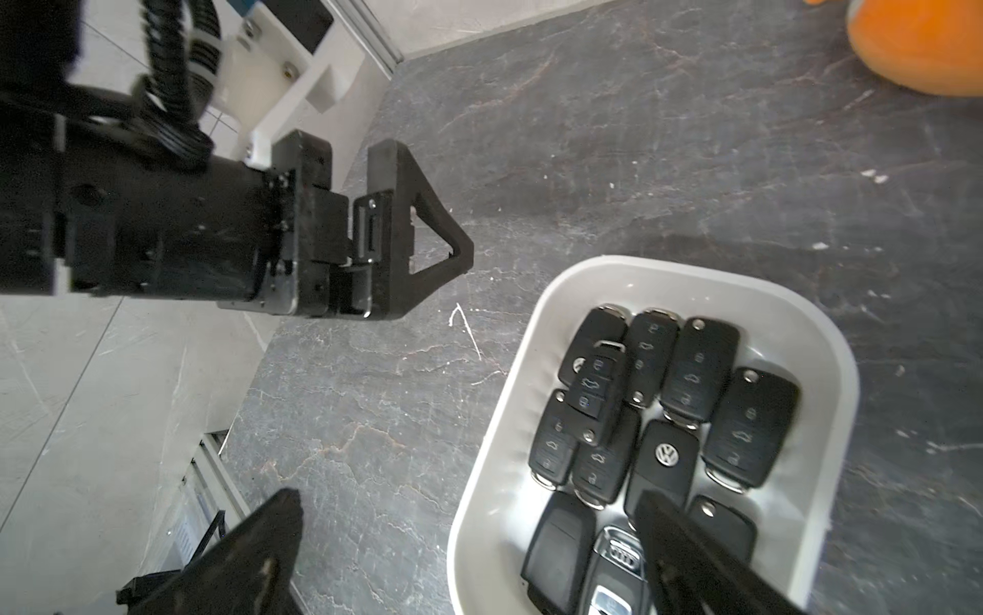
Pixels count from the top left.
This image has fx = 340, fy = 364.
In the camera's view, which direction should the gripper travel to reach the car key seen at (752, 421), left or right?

right

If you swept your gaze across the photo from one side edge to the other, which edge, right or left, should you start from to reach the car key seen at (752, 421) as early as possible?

right

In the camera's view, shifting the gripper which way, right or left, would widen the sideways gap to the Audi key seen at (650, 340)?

left

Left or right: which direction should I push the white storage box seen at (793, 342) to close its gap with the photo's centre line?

left

